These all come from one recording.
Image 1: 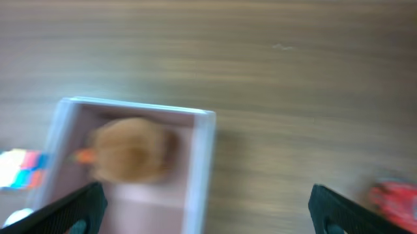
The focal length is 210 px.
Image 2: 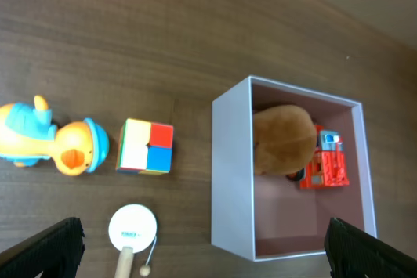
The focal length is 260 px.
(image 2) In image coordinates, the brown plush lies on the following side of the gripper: right.
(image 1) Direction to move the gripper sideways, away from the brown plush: right.
